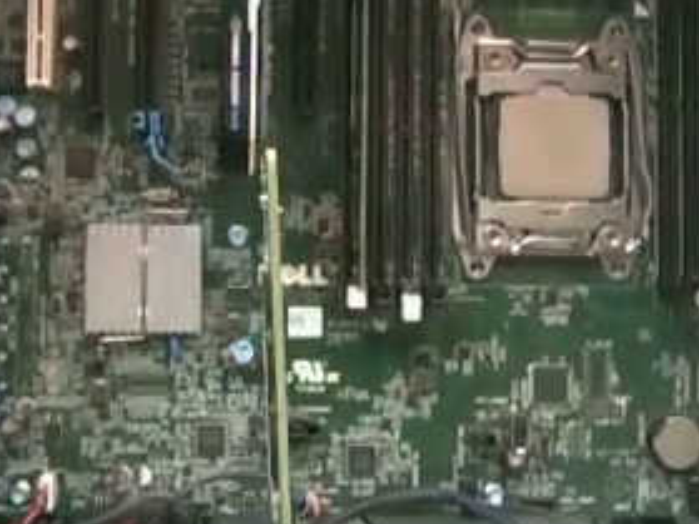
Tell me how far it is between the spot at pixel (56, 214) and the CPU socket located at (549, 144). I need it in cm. 19.2
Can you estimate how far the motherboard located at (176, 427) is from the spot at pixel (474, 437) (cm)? 11.6
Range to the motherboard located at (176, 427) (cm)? 38.3
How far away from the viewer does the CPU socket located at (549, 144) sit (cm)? 39.3
